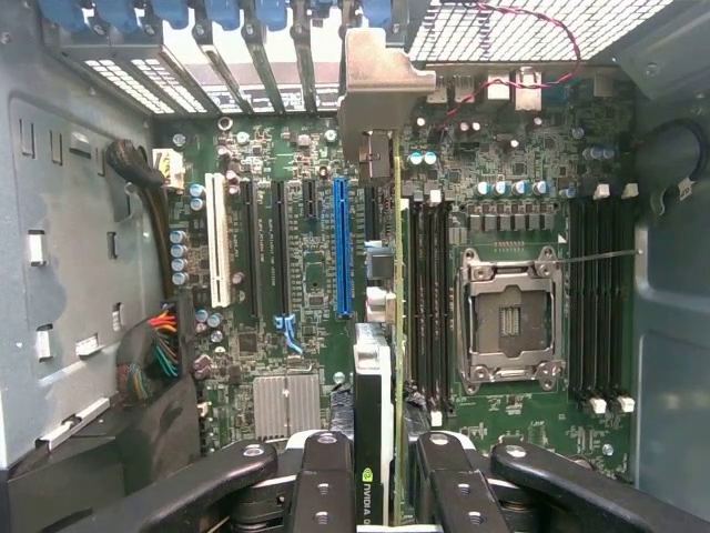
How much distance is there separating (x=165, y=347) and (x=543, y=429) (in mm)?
264

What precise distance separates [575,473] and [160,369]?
23.3cm

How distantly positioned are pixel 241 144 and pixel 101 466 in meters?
0.20

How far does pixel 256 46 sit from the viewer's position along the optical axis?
0.607ft

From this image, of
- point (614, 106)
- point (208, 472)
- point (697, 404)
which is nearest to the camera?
point (208, 472)

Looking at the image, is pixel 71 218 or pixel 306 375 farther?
pixel 306 375

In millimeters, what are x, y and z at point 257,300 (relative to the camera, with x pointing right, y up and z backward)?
(-65, -19, -294)

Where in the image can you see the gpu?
[376,383]

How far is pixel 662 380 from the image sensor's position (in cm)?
28.5

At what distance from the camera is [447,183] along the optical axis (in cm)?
29.6

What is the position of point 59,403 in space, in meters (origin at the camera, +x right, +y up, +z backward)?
(-0.123, -0.055, -0.181)

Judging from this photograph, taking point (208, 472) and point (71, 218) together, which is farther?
point (71, 218)

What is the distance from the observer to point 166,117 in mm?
277

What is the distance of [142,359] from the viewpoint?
0.756 feet

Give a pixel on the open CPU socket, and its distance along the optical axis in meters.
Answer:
(504, 322), 0.303 meters

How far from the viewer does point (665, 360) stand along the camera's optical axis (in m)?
0.28

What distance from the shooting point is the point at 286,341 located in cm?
29.7

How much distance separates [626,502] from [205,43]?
20.5 centimetres

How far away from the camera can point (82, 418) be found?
19.2 centimetres

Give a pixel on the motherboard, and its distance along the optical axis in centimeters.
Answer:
(306,289), 29.7 centimeters
